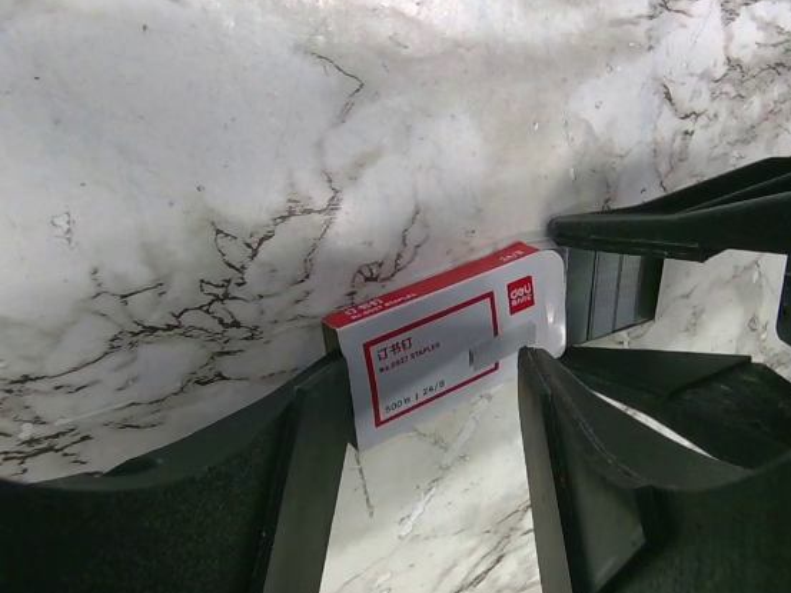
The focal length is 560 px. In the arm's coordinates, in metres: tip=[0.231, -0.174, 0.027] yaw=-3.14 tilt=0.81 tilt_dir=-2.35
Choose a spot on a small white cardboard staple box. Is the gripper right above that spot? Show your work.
Small white cardboard staple box: pixel (434, 343)
Where the gripper would land: (424, 352)
Gap right in the picture ≈ 0.004 m
Gap up in the picture ≈ 0.002 m
Picture right, in the arm's axes = (cos(yaw), sin(yaw)) = (cos(-3.14), sin(-3.14)) = (-1.000, -0.002)
Picture up, in the arm's axes = (-sin(yaw), cos(yaw)) = (0.002, -1.000)
Move = gap right × picture right + gap up × picture up = 0.004 × (-1.000, -0.002) + 0.002 × (0.002, -1.000) = (-0.004, -0.002) m
New position = tip + move = (0.231, -0.174) + (-0.004, -0.002) = (0.227, -0.176) m
Length of the move = √((-0.004)² + (-0.002)²) = 0.004 m
Lined up (within 0.02 m)? 0.004 < 0.02, so yes
